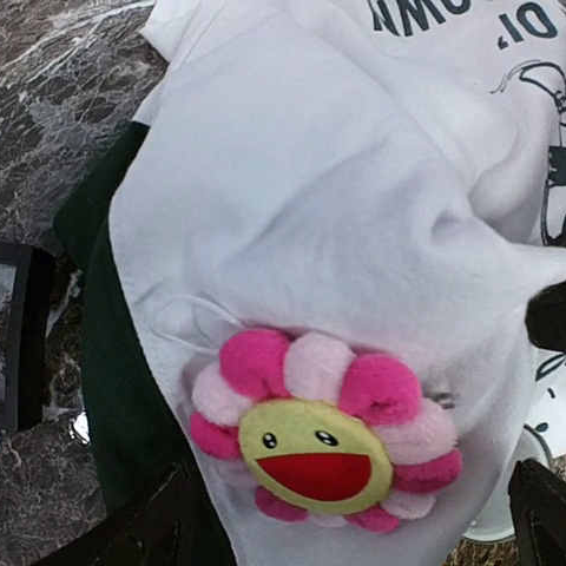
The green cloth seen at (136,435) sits 6.4 cm from the gripper's fingertips.
